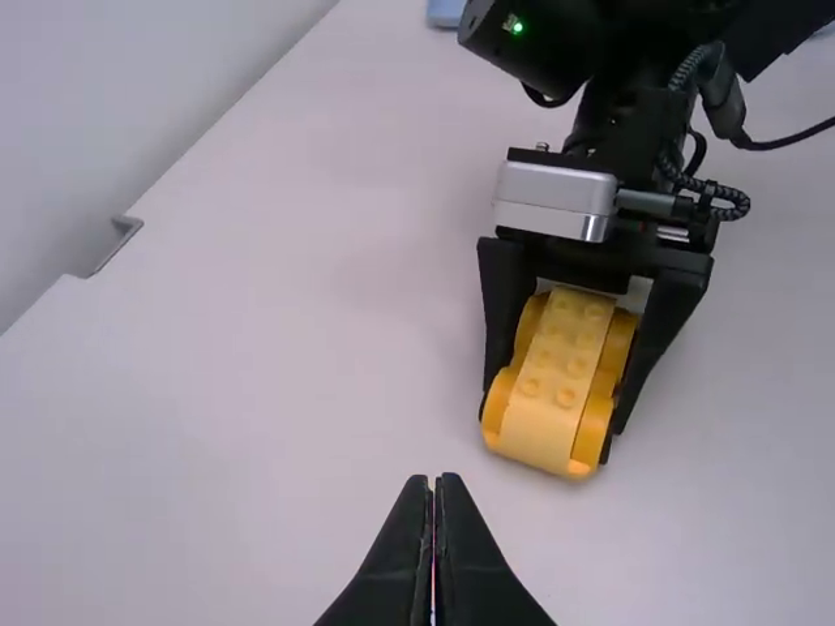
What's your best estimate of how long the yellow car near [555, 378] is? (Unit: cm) 9 cm
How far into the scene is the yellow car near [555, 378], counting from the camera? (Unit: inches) 9 in
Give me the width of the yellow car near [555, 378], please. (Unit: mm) 51 mm
